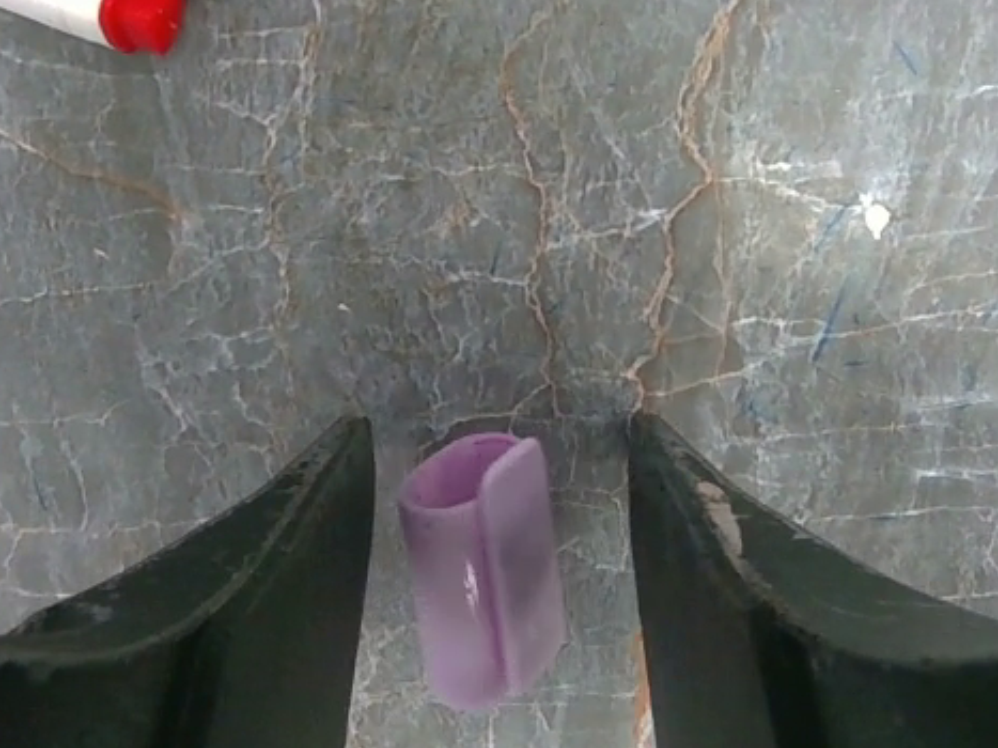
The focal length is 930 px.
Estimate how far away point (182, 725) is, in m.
0.061
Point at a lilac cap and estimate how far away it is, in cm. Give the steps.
Pixel: (475, 518)
Edge pixels: (466, 440), (501, 700)
Size in pixels = √((501 − 466)² + (700 − 440)²) = 262 px
Actual size ≈ 3.9 cm
Depth = focal length × actual size / size in pixels = 930 × 3.9 / 262 = 13.8 cm
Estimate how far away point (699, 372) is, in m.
0.147
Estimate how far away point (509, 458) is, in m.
0.144
